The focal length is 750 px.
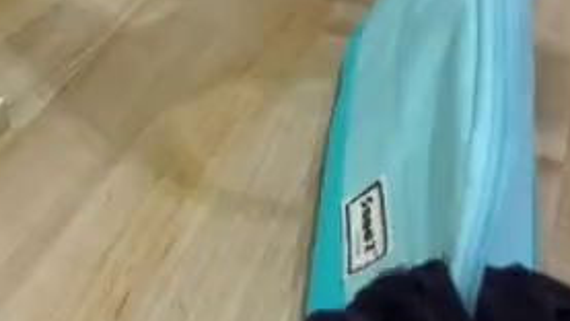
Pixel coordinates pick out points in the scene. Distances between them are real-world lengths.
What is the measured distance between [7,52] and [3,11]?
34 mm

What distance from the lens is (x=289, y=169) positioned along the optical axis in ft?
1.073

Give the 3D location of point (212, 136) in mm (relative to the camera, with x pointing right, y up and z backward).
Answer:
(-32, 10, -337)

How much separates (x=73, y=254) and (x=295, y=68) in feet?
0.501

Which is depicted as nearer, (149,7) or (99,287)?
(99,287)

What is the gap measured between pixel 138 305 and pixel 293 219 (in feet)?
0.242

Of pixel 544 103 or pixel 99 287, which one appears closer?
pixel 99 287

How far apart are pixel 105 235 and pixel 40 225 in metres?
0.026

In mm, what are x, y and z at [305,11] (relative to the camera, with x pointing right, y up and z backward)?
(11, 81, -417)

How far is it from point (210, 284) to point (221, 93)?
0.366 feet

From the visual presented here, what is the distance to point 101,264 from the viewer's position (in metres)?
0.280

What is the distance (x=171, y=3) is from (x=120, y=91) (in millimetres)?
77

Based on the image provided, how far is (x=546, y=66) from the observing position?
0.405 metres

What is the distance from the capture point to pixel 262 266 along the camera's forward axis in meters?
0.287

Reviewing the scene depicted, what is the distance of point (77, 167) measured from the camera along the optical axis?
1.030 ft

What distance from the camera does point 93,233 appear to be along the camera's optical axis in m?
0.290

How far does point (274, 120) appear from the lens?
350 millimetres

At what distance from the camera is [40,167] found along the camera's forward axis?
31.2 cm

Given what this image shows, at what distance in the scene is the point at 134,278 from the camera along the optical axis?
277 mm

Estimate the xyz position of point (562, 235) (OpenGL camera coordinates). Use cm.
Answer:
(11.9, -3.2, -31.7)
